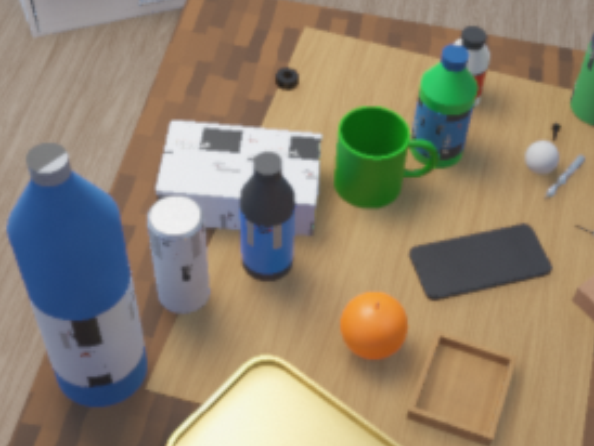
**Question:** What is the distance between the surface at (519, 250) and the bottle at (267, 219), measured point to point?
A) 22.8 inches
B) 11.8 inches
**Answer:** B

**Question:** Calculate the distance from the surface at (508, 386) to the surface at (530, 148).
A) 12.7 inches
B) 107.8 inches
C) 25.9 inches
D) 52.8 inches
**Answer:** A

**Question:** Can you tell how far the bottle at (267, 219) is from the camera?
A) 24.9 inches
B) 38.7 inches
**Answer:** B

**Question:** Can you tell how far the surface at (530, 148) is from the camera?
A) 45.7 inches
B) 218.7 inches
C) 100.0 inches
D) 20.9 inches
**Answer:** A

